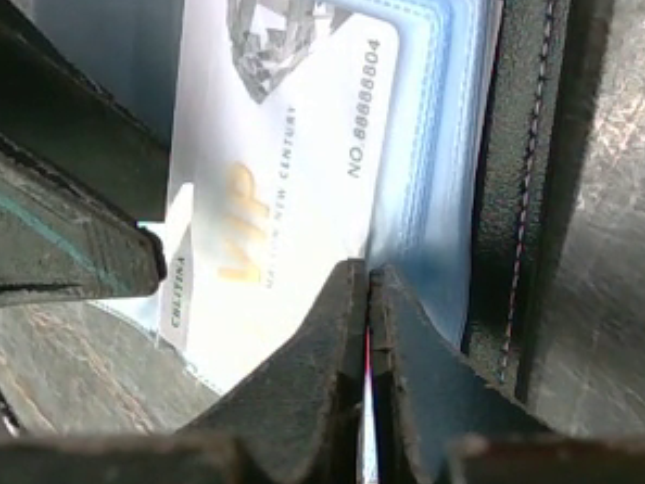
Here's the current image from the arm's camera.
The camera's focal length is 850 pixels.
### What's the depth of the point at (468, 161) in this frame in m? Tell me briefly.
Looks like 0.132 m.

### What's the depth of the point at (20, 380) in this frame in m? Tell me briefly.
Looks like 0.287 m.

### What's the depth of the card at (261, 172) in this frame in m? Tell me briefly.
Looks like 0.165 m.

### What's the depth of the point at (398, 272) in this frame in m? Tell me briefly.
Looks like 0.140 m.

